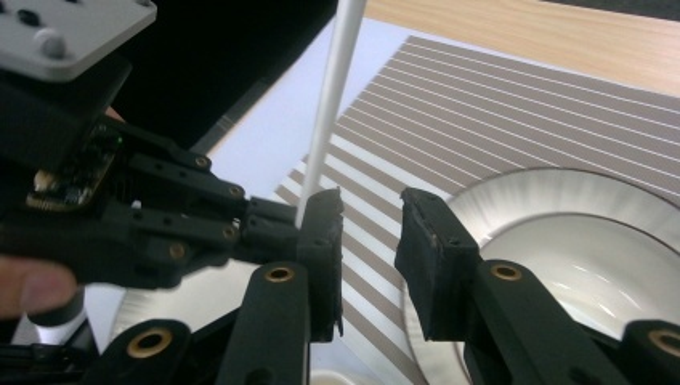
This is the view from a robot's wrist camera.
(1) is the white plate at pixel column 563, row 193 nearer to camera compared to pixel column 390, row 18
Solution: Yep.
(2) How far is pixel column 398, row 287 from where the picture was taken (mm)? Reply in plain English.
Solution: Pixel column 398, row 287 appears at a camera distance of 279 millimeters.
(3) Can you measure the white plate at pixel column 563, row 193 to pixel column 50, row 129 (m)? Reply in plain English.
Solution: The real-world distance between the white plate at pixel column 563, row 193 and pixel column 50, row 129 is approximately 0.282 meters.
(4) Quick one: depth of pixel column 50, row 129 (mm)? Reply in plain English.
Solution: Pixel column 50, row 129 is at a depth of 96 millimeters.
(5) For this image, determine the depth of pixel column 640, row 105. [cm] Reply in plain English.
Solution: The camera sees pixel column 640, row 105 at a depth of 27.1 centimeters.
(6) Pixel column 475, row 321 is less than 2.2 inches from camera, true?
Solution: Nope.
